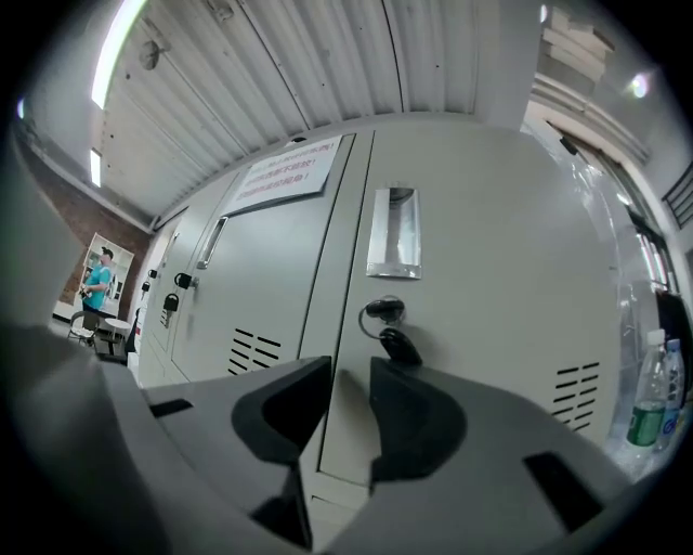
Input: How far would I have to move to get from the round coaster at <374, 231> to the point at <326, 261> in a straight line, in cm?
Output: No round coaster in view, so I can't say.
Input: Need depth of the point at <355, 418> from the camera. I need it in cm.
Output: Roughly 9.3 cm from the viewpoint.
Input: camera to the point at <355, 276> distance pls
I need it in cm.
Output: Looks like 13.1 cm.
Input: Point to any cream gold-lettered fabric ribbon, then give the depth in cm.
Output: I can't spot any cream gold-lettered fabric ribbon.
